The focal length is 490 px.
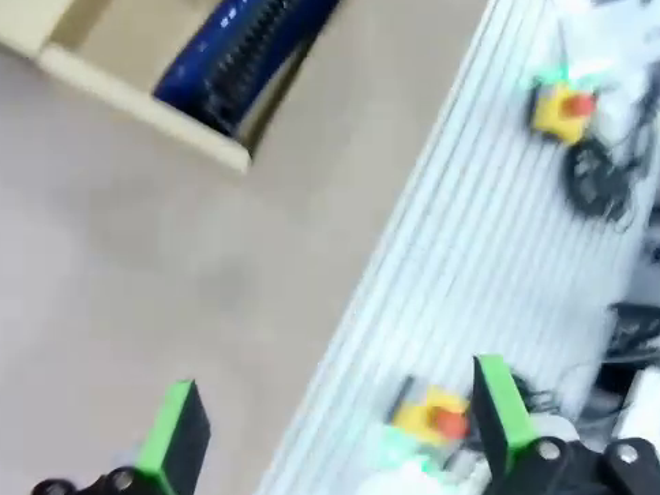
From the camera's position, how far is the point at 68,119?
0.38 m

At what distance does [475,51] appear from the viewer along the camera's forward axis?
2.235 ft

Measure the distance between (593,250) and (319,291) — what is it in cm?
59.2

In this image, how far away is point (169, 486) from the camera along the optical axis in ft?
0.33

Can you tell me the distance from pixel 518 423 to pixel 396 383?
1.895 feet

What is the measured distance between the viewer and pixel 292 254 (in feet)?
1.51

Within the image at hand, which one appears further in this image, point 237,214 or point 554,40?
point 554,40

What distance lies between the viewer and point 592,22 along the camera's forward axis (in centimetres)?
66.9

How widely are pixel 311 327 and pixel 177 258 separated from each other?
5.62 inches

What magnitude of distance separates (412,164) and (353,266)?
122mm

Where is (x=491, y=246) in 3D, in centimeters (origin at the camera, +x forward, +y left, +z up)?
(71.4, -24.2, 0.2)

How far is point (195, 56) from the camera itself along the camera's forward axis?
1.101ft

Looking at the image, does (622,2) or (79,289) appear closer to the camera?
(79,289)

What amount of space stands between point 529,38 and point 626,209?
1.177 ft

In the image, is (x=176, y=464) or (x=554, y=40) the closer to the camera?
(x=176, y=464)

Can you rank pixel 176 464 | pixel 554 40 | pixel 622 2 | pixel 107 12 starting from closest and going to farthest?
pixel 176 464, pixel 107 12, pixel 622 2, pixel 554 40

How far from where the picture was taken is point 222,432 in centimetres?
44.0

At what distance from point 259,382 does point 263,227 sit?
0.15 metres

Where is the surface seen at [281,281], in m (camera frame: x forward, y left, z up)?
(0.457, 0.045, -0.032)

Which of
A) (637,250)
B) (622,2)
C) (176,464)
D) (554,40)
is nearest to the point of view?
(176,464)

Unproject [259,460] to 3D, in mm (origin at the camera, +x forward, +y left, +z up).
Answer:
(454, 69, -209)

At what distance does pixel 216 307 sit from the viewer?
43.4cm

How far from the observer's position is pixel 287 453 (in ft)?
2.00
